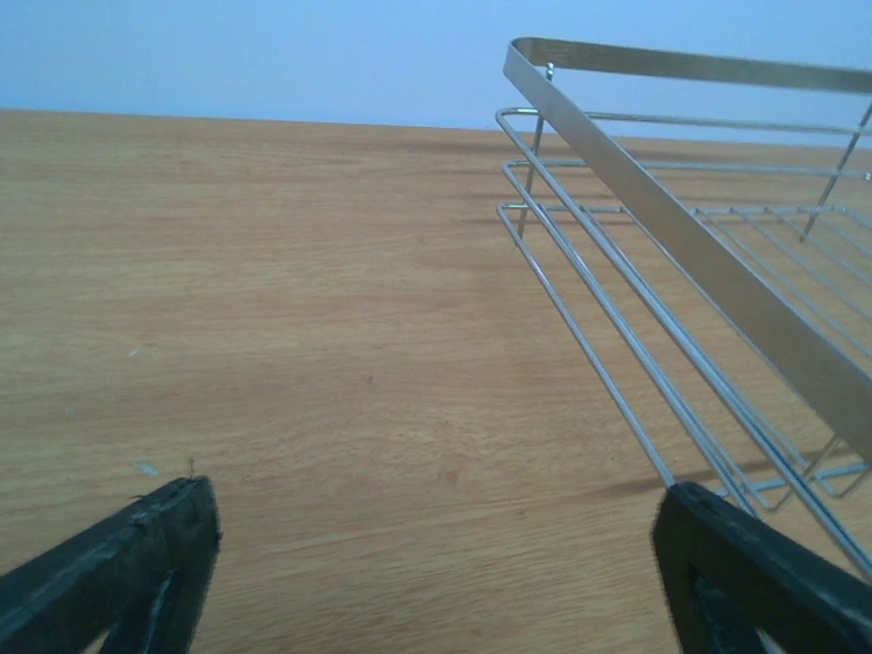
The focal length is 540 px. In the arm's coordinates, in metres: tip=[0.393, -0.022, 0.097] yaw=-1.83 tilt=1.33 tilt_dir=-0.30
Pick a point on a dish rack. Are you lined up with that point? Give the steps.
Dish rack: at (800, 330)
Where the gripper would land if lowered straight down: below the image
Gap right in the image ~ 0.081 m
Gap up in the image ~ 0.041 m
Image right, in the arm's axes = (cos(yaw), sin(yaw)) = (cos(-1.83), sin(-1.83)) = (-0.256, -0.967)
Image up, in the arm's axes = (-sin(yaw), cos(yaw)) = (0.967, -0.256)
Move = gap right * image right + gap up * image up = 0.081 * (-0.256, -0.967) + 0.041 * (0.967, -0.256) = (0.019, -0.089) m
Target = tip + move = (0.393, -0.022) + (0.019, -0.089) = (0.412, -0.111) m
Length of the move = sqrt(0.019**2 + (-0.089)**2) = 0.091 m
Lined up (within 0.02 m)? 0.091 >= 0.02, so no
